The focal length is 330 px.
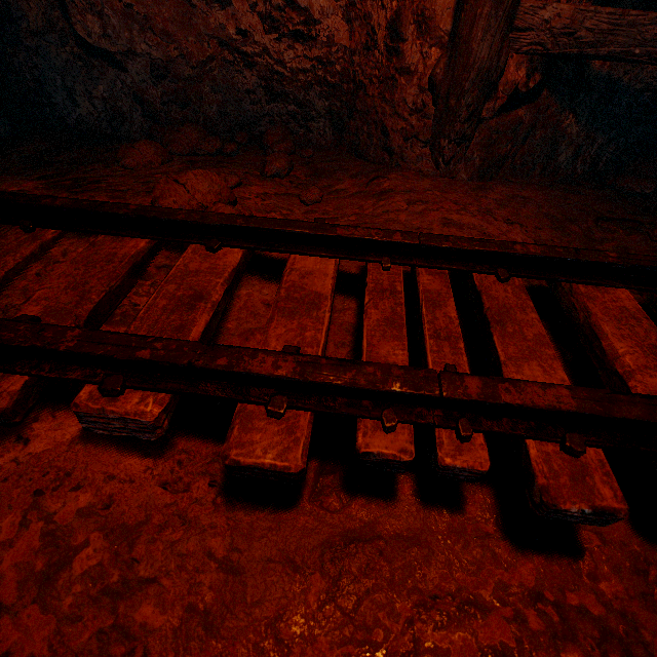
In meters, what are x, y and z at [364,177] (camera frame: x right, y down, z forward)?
(0.28, -1.16, 2.51)

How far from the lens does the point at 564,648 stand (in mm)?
765

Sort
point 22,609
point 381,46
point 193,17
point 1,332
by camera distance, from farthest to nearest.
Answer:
1. point 193,17
2. point 381,46
3. point 1,332
4. point 22,609

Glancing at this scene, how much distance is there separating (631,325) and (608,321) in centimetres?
8

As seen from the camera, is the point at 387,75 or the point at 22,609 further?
the point at 387,75

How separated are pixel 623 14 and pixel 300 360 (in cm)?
300

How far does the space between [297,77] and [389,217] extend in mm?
1752

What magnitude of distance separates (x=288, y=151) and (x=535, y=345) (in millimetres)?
2530

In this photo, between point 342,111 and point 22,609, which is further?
point 342,111

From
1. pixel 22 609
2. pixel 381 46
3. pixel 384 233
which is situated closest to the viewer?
pixel 22 609

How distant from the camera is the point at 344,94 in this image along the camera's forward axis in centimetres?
280

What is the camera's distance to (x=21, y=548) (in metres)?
0.81

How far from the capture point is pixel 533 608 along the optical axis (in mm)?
827

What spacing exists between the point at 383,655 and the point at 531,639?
0.35m

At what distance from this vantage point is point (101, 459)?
3.13 feet

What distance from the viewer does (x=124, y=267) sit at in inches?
50.8

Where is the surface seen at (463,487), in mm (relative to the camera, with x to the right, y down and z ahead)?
(423, 496, 1028)

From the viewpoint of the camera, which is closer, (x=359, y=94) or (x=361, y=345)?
(x=361, y=345)

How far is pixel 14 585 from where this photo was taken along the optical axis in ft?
2.55

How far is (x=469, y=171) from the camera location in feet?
8.23

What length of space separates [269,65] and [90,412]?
3.12 metres

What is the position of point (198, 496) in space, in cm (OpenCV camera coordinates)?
(-37, 48, 94)

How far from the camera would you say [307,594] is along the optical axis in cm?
80
